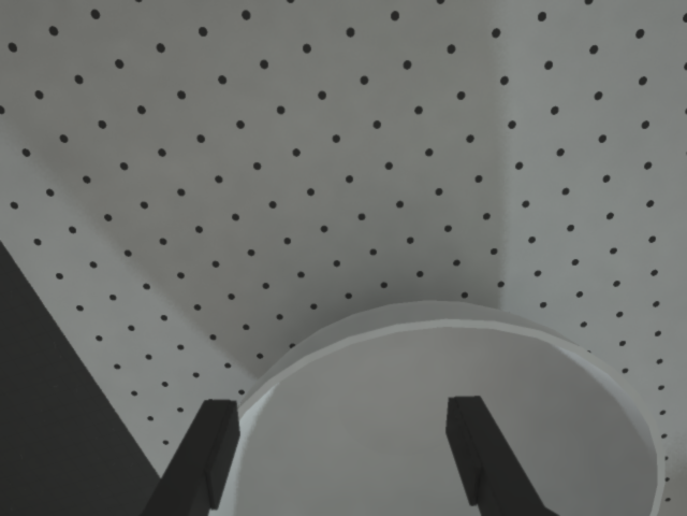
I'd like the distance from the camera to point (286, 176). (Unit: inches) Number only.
7.6
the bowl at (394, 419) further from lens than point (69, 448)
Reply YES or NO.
NO
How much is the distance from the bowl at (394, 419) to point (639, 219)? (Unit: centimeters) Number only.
16.5
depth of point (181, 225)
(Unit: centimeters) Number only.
20.2
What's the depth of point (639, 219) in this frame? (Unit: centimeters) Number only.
20.5
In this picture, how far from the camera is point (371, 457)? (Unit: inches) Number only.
9.9
